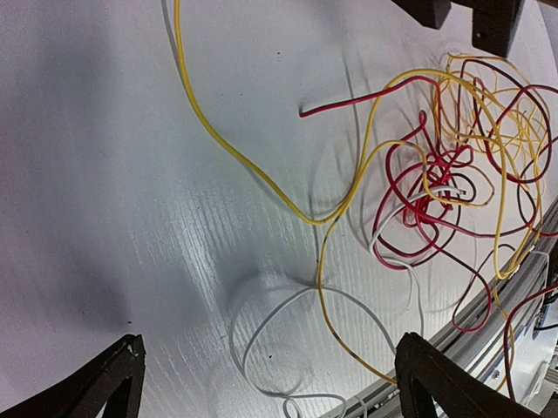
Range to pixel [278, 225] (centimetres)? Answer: 12.1 centimetres.
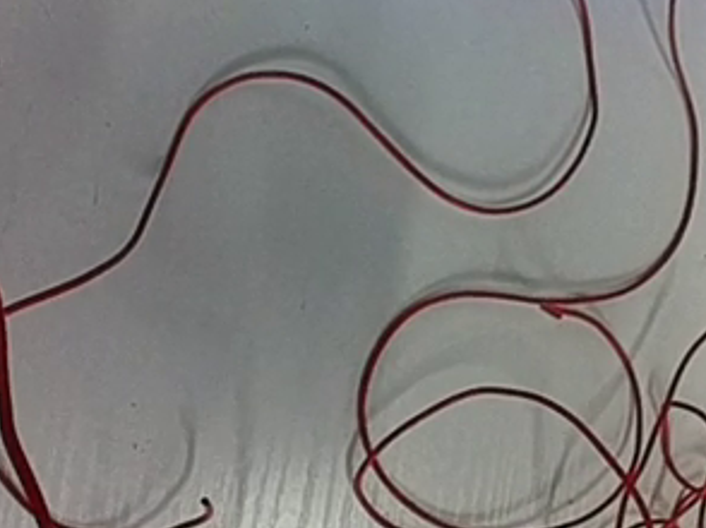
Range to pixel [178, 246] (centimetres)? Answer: 21.7 centimetres.
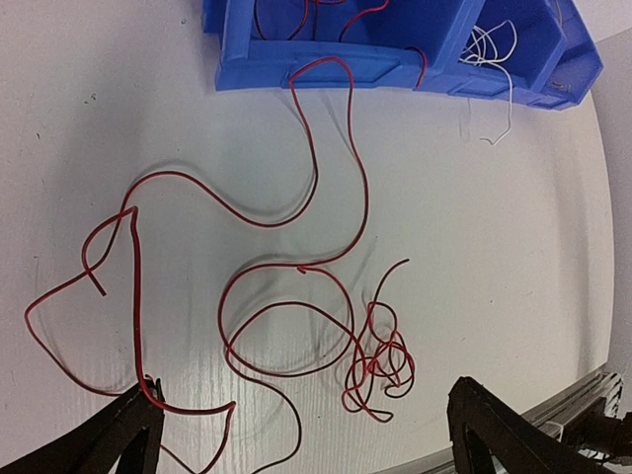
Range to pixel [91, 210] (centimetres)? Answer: 16.8 centimetres.
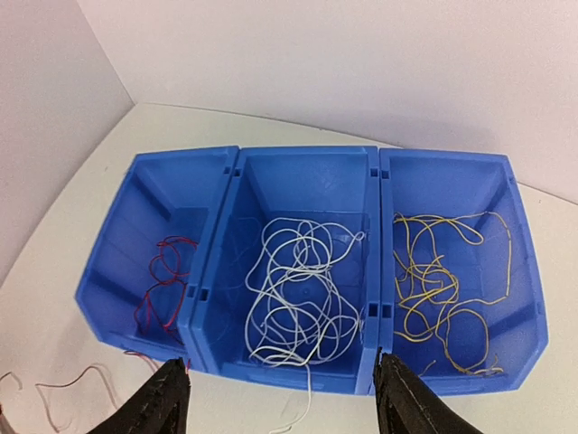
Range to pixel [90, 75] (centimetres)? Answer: 54.4 centimetres.
